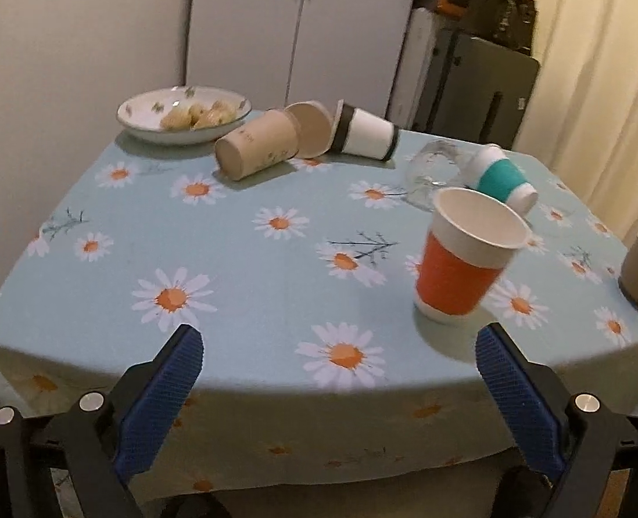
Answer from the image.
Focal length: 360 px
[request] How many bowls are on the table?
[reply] There is one bowl on the table.
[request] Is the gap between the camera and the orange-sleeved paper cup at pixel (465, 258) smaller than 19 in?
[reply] Yes.
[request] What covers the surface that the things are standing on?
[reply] The table is covered with a light blue cloth printed with white and orange daisies.
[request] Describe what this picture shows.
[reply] A two-fingered gripper faces a table with a flowered cloth, where several cups, some lying on their sides, sit near a shallow white bowl holding pale yellowish pieces.
